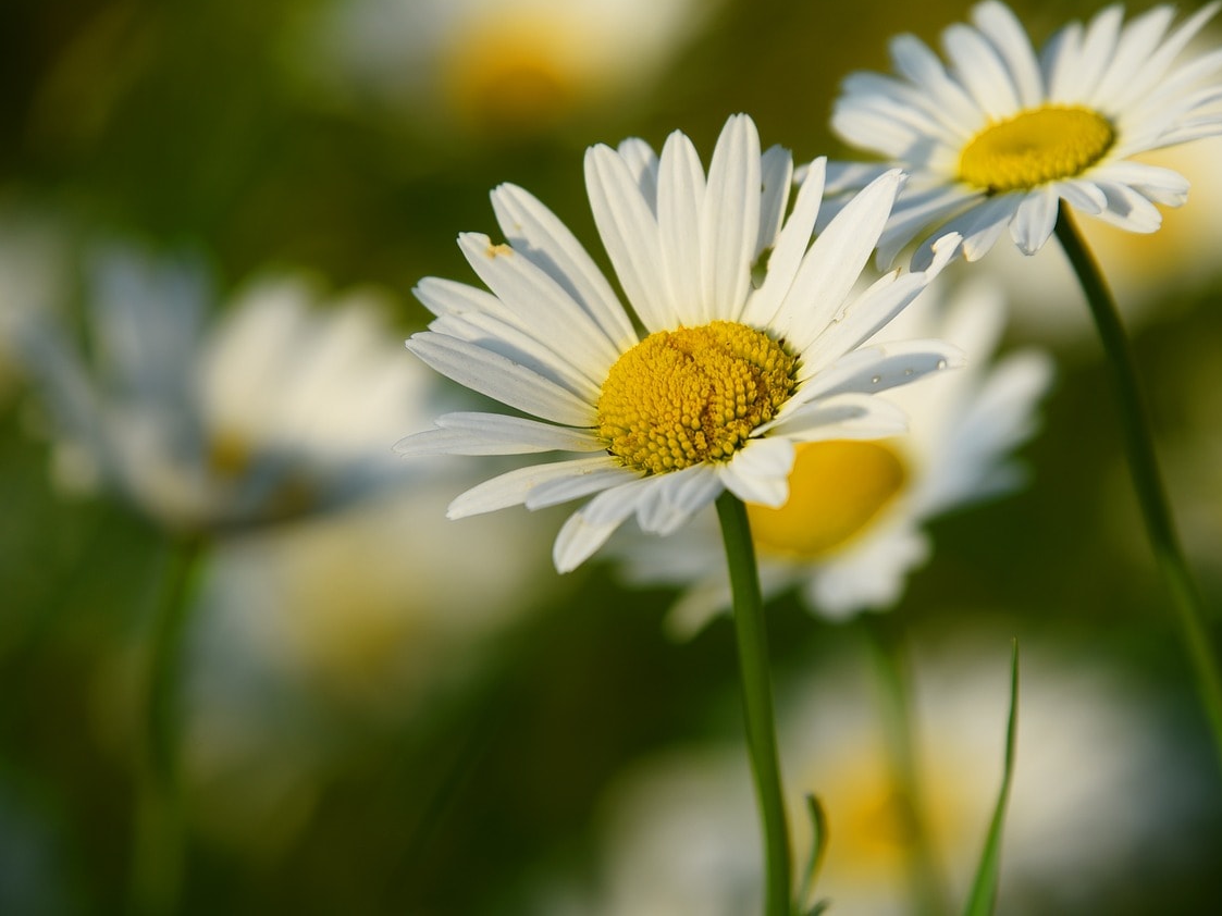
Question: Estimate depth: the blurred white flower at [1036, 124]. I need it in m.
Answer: Approximately 0.186 m.

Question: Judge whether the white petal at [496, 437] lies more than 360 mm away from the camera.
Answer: No.

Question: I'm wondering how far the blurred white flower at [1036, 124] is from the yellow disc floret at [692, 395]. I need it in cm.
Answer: Approximately 4.3 cm.

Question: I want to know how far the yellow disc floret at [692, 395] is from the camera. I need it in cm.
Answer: Approximately 17.0 cm.

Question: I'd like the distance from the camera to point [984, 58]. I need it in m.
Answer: Approximately 0.197 m.

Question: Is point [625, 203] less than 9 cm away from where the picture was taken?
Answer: No.

